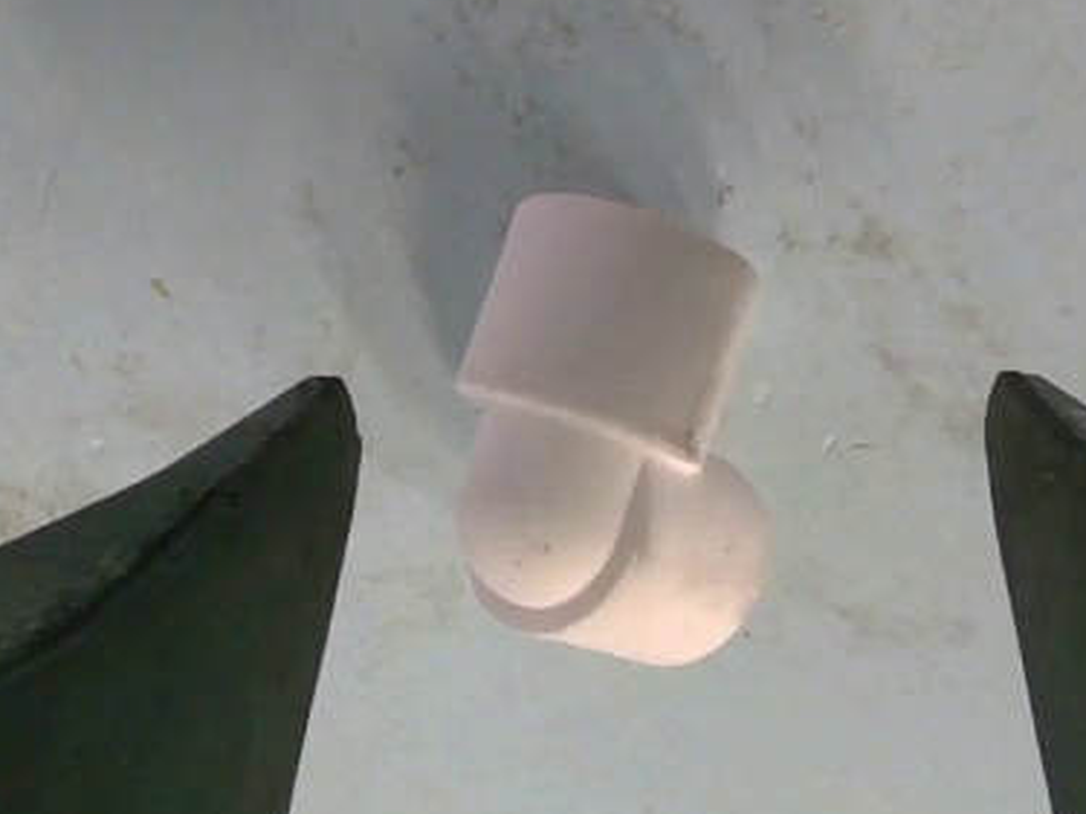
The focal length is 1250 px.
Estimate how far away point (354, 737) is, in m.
0.22
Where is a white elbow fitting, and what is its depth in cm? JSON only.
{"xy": [609, 522], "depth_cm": 16.3}
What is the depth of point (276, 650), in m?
0.12
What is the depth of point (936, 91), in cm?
19.4
